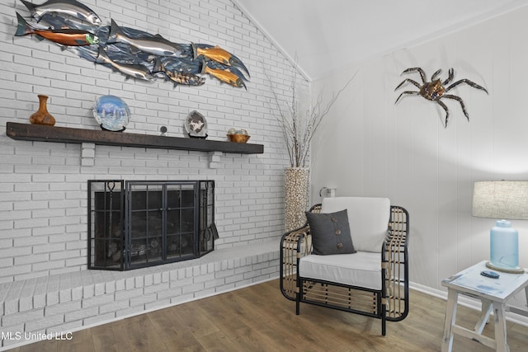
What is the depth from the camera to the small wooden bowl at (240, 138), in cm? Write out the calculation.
Opposite edges: (227, 136), (250, 138)
Physical span across the view ≈ 25.2 cm
Apparent span = sqrt((250 - 227)^2 + (138 - 136)^2) = 23 px
Focal length ≈ 300 px
Depth = focal length * physical span / apparent span = 300 * 25.2 / 23 = 328.7 cm
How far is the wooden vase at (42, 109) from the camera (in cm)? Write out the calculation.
Opposite edges: (42, 94), (42, 125)
Physical span across the view ≈ 23.7 cm
Apparent span = 125 - 94 = 31 px
Depth = focal length * physical span / apparent span = 300 * 23.7 / 31 = 229.4 cm
